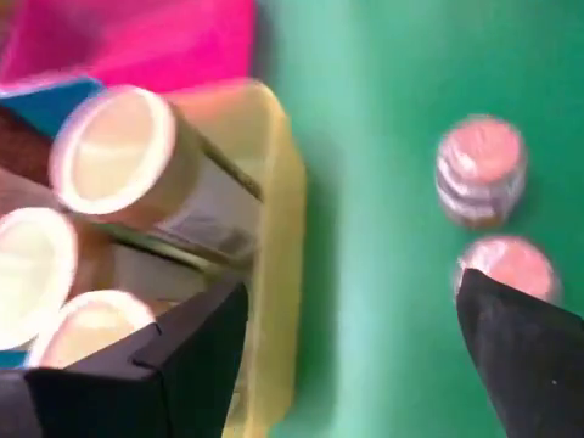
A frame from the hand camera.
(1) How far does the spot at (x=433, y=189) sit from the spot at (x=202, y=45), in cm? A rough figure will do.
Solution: roughly 19 centimeters
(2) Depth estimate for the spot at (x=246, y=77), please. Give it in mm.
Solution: Roughly 333 millimeters from the viewpoint.
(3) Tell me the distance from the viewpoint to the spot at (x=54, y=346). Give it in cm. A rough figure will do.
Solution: That's 17 centimeters.
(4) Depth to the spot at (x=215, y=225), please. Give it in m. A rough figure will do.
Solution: Somewhere near 0.22 meters.
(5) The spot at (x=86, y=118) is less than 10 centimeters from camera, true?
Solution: No.
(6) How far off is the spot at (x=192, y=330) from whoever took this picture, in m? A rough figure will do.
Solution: Somewhere near 0.07 meters.
